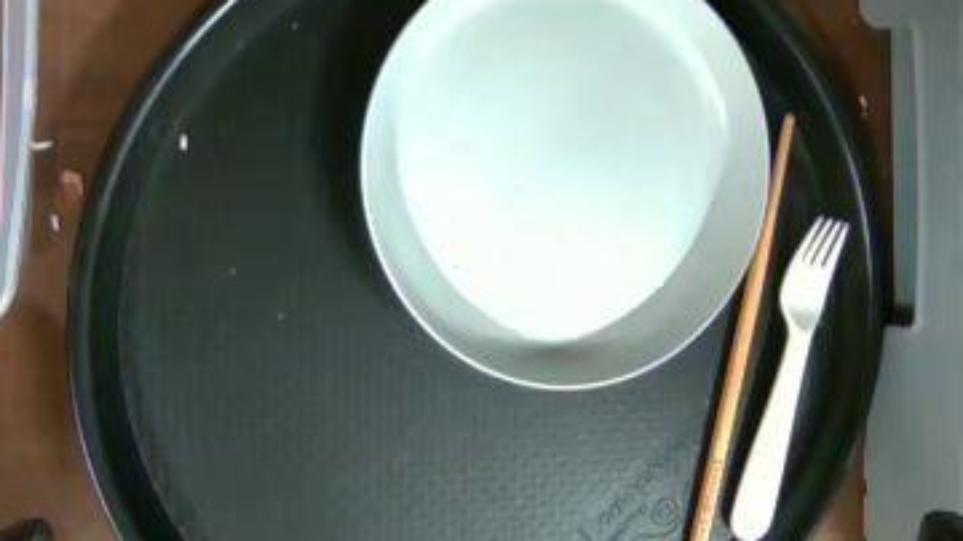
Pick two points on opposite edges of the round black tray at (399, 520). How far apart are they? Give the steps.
Real span ≈ 36.0 cm
Edge pixels: (70, 310), (881, 310)
Apparent span = 881 − 70 = 811 px
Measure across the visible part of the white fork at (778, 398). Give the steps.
Real span ≈ 16.1 cm
Edge pixels: (741, 540), (825, 218)
Apparent span = √((825 − 741)² + (540 − 218)²) = 333 px
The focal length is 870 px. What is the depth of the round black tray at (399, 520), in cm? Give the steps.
Depth = focal length × real span ÷ apparent span = 870 × 36.0 ÷ 811 = 38.6 cm
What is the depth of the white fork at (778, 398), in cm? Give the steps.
Depth = focal length × real span ÷ apparent span = 870 × 16.1 ÷ 333 = 42.1 cm
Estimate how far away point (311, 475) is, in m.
0.357
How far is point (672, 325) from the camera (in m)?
0.392
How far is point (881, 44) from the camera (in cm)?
43.8
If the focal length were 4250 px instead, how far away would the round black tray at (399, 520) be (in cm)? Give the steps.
Depth = focal length × real span ÷ apparent span = 4250 × 36.0 ÷ 811 = 188.7 cm
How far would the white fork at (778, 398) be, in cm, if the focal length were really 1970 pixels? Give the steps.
Depth = focal length × real span ÷ apparent span = 1970 × 16.1 ÷ 333 = 95.2 cm
